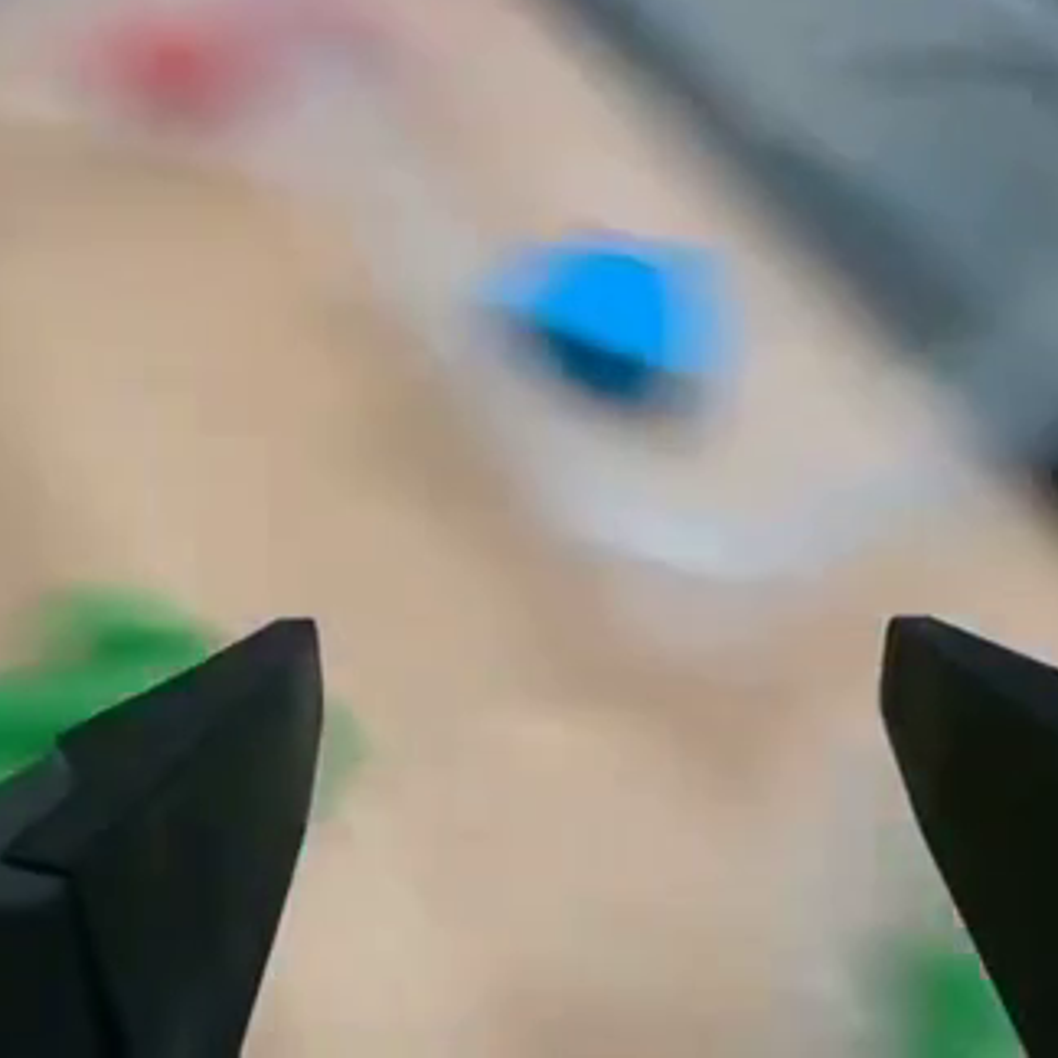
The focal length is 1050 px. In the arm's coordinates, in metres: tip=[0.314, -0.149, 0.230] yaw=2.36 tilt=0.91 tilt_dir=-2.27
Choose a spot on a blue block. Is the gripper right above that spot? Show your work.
Blue block: at (609, 295)
Going straight down, the gripper lands at: (638, 948)
Offset right in the picture ≈ 0.002 m
Offset up in the picture ≈ 0.216 m
Picture right, in the arm's axes = (cos(yaw), sin(yaw)) = (cos(2.36), sin(2.36)) = (-0.710, 0.704)
Picture up, in the arm's axes = (-sin(yaw), cos(yaw)) = (-0.704, -0.710)
Move = offset right × picture right + offset up × picture up = 0.002 × (-0.710, 0.704) + 0.216 × (-0.704, -0.710) = (-0.153, -0.152) m
Goal = tip + move = (0.314, -0.149) + (-0.153, -0.152) = (0.161, -0.301) m
Distance to move = √((-0.153)² + (-0.152)²) = 0.216 m
Lined up (within 0.02 m)? 0.216 ≥ 0.02, so no
